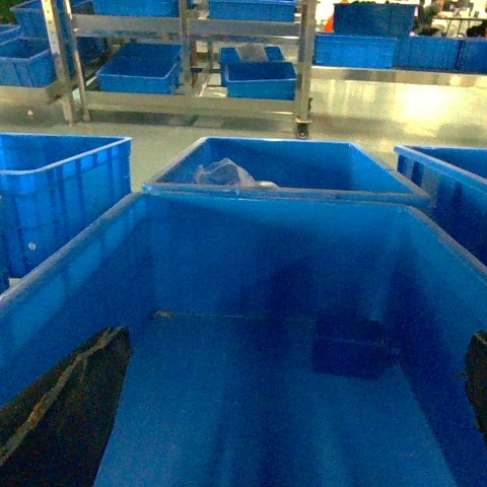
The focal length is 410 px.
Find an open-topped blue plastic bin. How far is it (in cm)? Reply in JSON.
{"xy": [339, 159], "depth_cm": 90.7}
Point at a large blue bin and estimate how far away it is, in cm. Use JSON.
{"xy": [219, 320], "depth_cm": 50.5}
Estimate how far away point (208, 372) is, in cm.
42.4
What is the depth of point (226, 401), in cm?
39.1
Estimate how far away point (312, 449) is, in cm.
34.6
